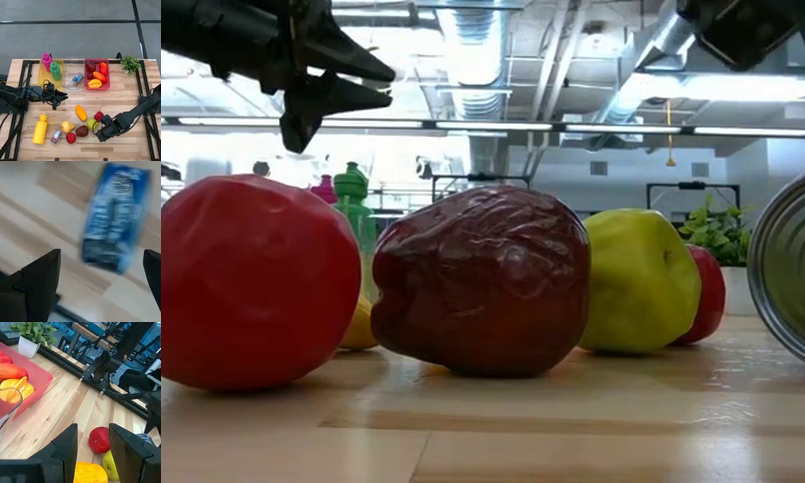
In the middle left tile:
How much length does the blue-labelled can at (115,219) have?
7.0 centimeters.
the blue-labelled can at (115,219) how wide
3.4 centimeters.
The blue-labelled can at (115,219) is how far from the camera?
10.2 centimeters.
